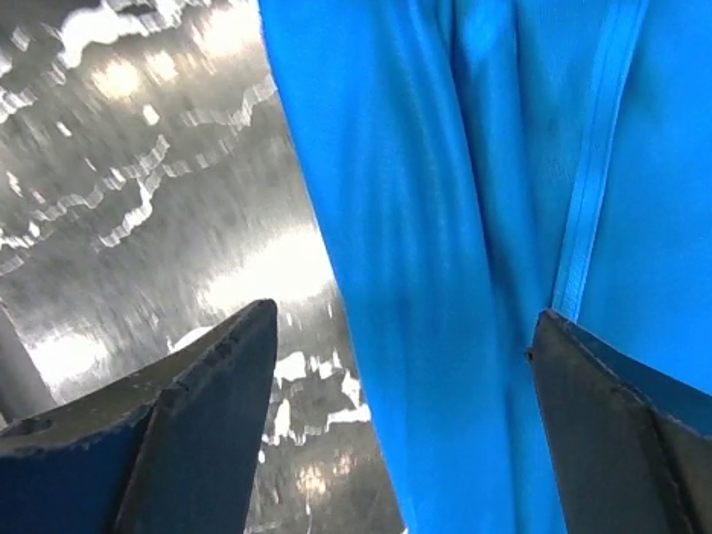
Measured from the camera, the point at (686, 26) is 6 in away.
By my estimate, the point at (111, 402) is 4 in from the camera.
Seen from the camera, of the point at (368, 475) and the point at (651, 40) the further one is the point at (368, 475).
Comparing the point at (565, 406) and the point at (158, 312), the smaller distance from the camera belongs to the point at (565, 406).
Straight-line distance, the point at (368, 475) to the point at (111, 402): 6 in.
From where the picture was taken, the point at (276, 247) is about 8 in away.
distance from the point at (686, 26) to the point at (158, 312) is roughly 7 in
